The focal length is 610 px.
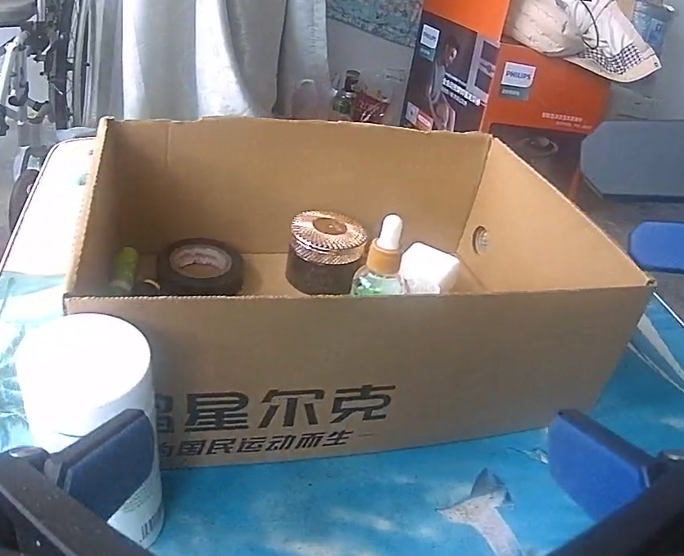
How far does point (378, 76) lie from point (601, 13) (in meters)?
0.89

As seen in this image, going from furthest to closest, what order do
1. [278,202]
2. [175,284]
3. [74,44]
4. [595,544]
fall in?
[74,44], [278,202], [175,284], [595,544]

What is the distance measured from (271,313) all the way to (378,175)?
0.25 m

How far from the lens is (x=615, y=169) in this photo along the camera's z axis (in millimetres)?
137

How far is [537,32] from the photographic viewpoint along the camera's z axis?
56.44 inches

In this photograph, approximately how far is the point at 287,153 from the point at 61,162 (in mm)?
286

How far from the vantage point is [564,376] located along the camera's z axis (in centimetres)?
34.4

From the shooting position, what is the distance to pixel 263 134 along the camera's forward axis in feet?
1.45

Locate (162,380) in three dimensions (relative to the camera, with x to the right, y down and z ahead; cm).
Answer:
(-8.0, 4.6, 26.3)

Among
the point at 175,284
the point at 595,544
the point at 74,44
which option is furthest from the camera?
the point at 74,44

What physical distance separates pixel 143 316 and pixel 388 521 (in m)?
0.16

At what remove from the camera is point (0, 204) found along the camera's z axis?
1.40 meters

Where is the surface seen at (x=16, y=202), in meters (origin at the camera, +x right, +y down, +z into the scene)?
(-0.718, -0.163, 1.210)

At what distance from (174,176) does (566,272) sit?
28.9cm

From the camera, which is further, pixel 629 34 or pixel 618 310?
pixel 629 34

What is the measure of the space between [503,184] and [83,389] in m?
0.37

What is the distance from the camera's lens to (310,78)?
5.211ft

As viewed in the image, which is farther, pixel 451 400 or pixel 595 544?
pixel 451 400

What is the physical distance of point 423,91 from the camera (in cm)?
181.3

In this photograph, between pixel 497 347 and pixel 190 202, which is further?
pixel 190 202

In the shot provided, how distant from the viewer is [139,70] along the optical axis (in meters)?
1.31

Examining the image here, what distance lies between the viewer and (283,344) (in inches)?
10.60

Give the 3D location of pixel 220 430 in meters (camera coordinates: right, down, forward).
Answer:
(-0.060, 0.075, 0.292)
